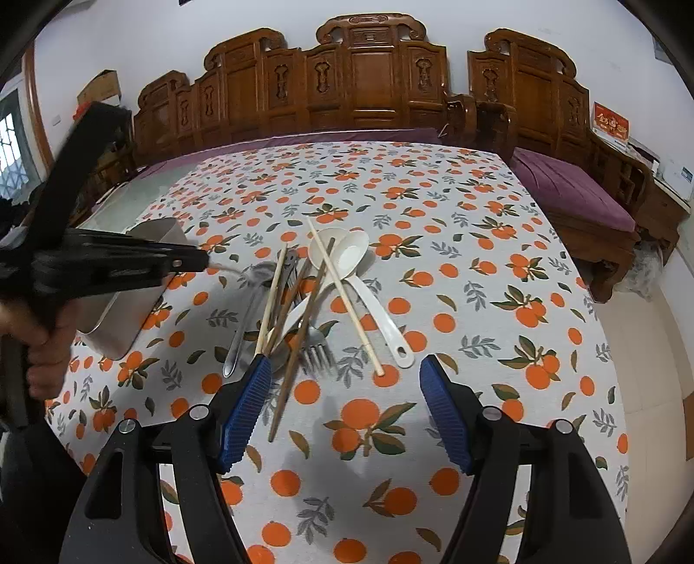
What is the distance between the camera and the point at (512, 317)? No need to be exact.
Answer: 22 cm
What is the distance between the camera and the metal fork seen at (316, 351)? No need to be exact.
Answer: 22 cm
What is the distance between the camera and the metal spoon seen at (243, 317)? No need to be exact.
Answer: 25 cm
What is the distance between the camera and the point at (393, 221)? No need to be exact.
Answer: 34 cm
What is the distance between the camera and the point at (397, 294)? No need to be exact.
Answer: 26 cm
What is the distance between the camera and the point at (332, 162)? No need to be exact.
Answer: 51 cm
